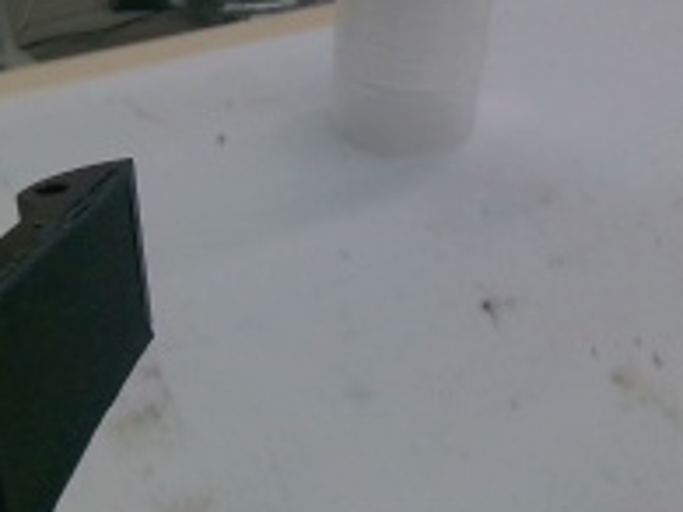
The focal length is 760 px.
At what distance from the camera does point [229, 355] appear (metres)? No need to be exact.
0.25

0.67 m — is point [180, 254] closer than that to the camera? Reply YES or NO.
YES

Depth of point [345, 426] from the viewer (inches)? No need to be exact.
9

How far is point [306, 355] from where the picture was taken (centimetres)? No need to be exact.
25

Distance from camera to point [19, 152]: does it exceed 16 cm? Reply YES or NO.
YES

